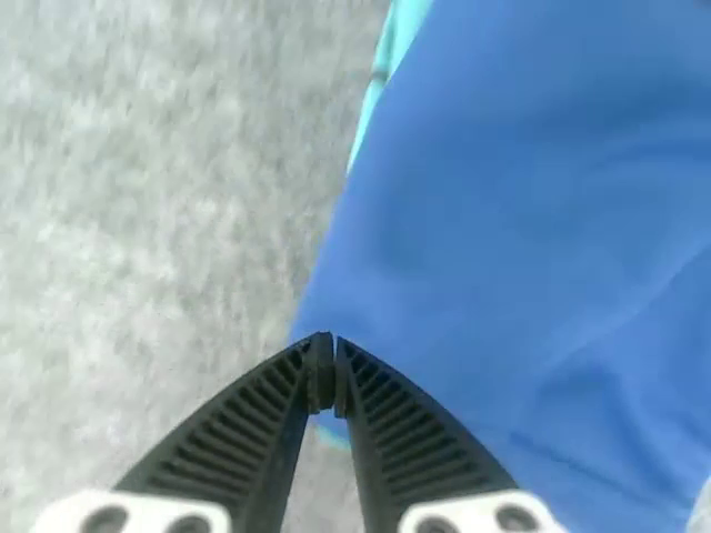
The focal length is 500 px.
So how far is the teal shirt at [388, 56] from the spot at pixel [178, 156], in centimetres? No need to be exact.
9
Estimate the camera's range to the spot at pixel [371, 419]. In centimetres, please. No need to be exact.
10
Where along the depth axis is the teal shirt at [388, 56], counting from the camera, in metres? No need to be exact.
0.18
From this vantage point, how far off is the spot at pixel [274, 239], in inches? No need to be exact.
8
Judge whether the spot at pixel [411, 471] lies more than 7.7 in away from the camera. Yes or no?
No.
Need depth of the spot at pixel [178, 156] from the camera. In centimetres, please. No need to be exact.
19
